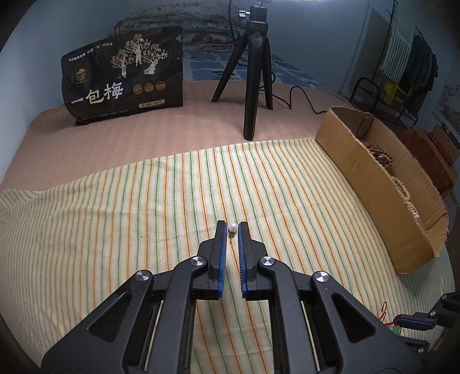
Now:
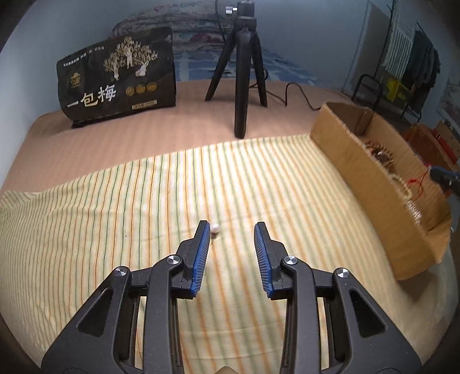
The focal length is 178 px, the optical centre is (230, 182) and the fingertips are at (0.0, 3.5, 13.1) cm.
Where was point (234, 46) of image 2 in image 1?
[244, 49]
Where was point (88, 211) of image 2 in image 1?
[98, 211]
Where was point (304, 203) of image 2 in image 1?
[314, 203]
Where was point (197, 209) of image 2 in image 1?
[214, 209]
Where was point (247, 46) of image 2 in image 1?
[259, 50]
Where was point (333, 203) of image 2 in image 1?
[339, 204]
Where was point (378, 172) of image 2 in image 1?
[381, 175]
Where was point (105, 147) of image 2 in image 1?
[113, 146]
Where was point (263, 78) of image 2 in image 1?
[271, 82]
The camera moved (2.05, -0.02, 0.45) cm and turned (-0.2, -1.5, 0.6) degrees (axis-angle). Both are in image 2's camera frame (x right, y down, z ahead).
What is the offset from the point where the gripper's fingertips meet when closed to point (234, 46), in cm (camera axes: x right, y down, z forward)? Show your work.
Match in image 1: (244, 49)
Lens distortion: too large to triangulate
Estimated depth: about 21.4 cm
Right of the camera: about 0.5 cm
Down from the camera: about -20.8 cm
Offset = (right, down, depth) - fingertips = (0.5, -20.8, 21.4) - (0.0, 3.5, 13.1) = (0.5, -24.3, 8.3) cm
Between the fingers? no
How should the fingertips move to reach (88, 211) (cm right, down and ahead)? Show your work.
Match in image 1: (98, 211)
Lens distortion: too large to triangulate
Estimated depth: about 14.4 cm
Right of the camera: about -15.3 cm
Down from the camera: about 3.1 cm
Offset = (right, down, depth) - fingertips = (-15.3, 3.1, 14.4) - (0.0, 3.5, 13.1) = (-15.3, -0.4, 1.3) cm
Between the fingers? no
